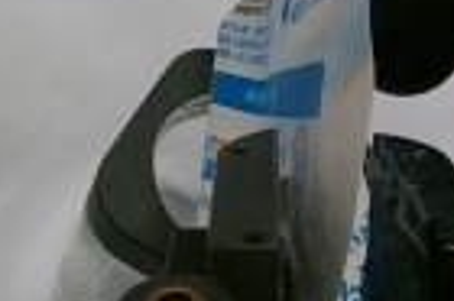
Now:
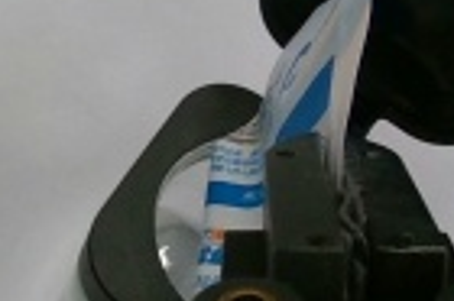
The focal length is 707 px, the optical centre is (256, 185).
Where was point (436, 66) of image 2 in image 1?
[394, 22]
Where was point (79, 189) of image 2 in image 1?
[73, 161]
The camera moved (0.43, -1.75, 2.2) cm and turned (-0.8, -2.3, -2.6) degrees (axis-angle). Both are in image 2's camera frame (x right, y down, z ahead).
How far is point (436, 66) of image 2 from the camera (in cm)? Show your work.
In image 1: (394, 22)
Lens distortion: small
With the camera's turn undone = (394, 22) rotated by (0.8, 2.3, 2.6) degrees = (432, 17)
Disparity in y = 17 - 66 = -49 px
Pixels from centre = 17 - 185 = -168 px
Depth = (focal length * move down - pixels from centre * move ahead) / disparity = (707 * (-1.75) - (-168) * 2.2) / (-49) = (-1237.25 - (-369.6)) / (-49) = -867.65 / (-49) = 17.7 cm
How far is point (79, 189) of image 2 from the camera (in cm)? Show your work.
In image 1: (73, 161)
Lens distortion: small
With the camera's turn undone = (73, 161) rotated by (0.8, 2.3, 2.6) degrees = (104, 144)
Disparity in y = 144 - 189 = -45 px
Pixels from centre = 144 - 185 = -41 px
Depth = (focal length * move down - pixels from centre * move ahead) / disparity = (707 * (-1.75) - (-41) * 2.2) / (-45) = (-1237.25 - (-90.2)) / (-45) = -1147.05 / (-45) = 25.5 cm
